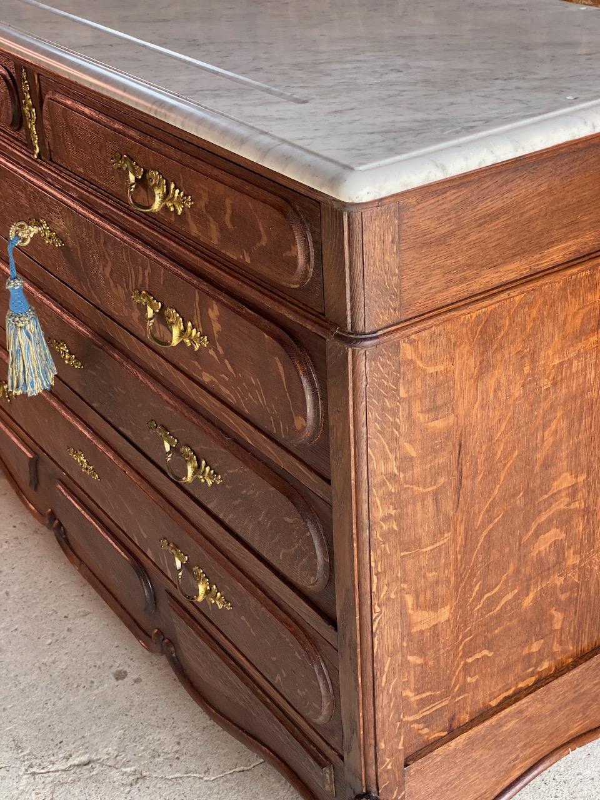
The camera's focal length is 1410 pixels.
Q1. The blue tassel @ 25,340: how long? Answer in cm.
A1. 22.2 centimetres

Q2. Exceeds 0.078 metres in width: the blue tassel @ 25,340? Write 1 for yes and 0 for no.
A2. 0

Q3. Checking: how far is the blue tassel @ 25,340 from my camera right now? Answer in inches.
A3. 76.8 inches

